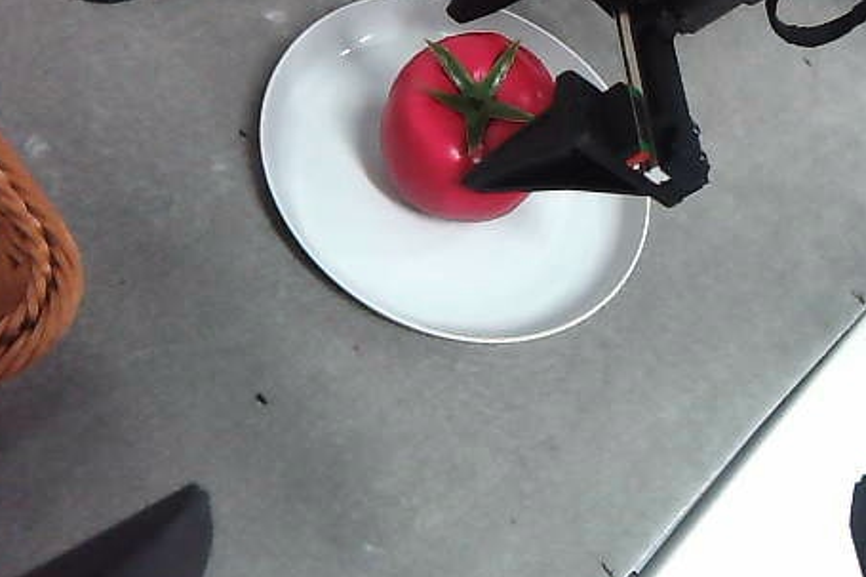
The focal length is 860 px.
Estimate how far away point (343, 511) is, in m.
0.34
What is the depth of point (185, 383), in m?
0.33
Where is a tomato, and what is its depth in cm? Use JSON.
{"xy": [467, 94], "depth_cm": 35.9}
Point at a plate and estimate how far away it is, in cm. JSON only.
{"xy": [516, 277], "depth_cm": 40.4}
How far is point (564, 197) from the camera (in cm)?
43.2
